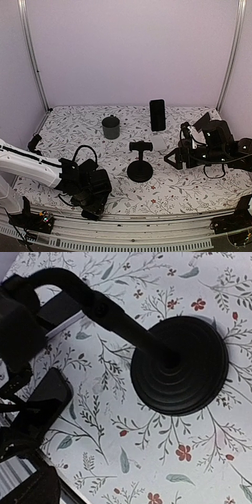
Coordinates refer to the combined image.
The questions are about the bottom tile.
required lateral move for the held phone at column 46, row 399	Left
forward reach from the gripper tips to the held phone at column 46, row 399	236 mm
